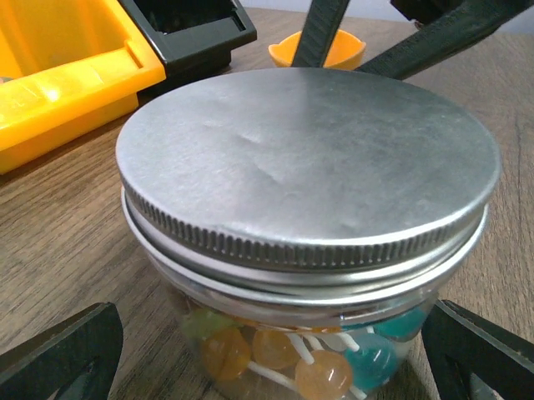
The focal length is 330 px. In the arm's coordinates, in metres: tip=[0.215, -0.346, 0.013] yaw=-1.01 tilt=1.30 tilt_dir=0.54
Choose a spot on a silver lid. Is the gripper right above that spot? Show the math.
Silver lid: pixel (284, 168)
Spot straight below the gripper: (272, 321)
Error right in the image: about 0.001 m
Error up in the image: about 0.001 m
Image right, in the arm's axes = (cos(yaw), sin(yaw)) = (cos(-1.01), sin(-1.01)) = (0.532, -0.847)
Image up, in the arm's axes = (-sin(yaw), cos(yaw)) = (0.847, 0.532)
Move = error right * image right + error up * image up = 0.001 * (0.532, -0.847) + 0.001 * (0.847, 0.532) = (0.001, 0.000) m
Target = tip + move = (0.215, -0.346) + (0.001, 0.000) = (0.216, -0.346) m
Distance to move = sqrt(0.001^2 + 0.000^2) = 0.001 m
Lined up (within 0.02 m)? 0.001 < 0.02, so yes
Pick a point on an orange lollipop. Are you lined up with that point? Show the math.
Orange lollipop: pixel (225, 350)
Spot straight below the gripper: (272, 321)
Error right in the image: about -0.011 m
Error up in the image: about -0.014 m
Image right, in the arm's axes = (cos(yaw), sin(yaw)) = (cos(-1.01), sin(-1.01)) = (0.532, -0.847)
Image up, in the arm's axes = (-sin(yaw), cos(yaw)) = (0.847, 0.532)
Move = error right * image right + error up * image up = -0.011 * (0.532, -0.847) + (-0.014) * (0.847, 0.532) = (-0.018, 0.002) m
Target = tip + move = (0.215, -0.346) + (-0.018, 0.002) = (0.197, -0.344) m
Distance to move = sqrt((-0.018)^2 + 0.002^2) = 0.018 m
Lined up (within 0.02 m)? 0.018 < 0.02, so yes
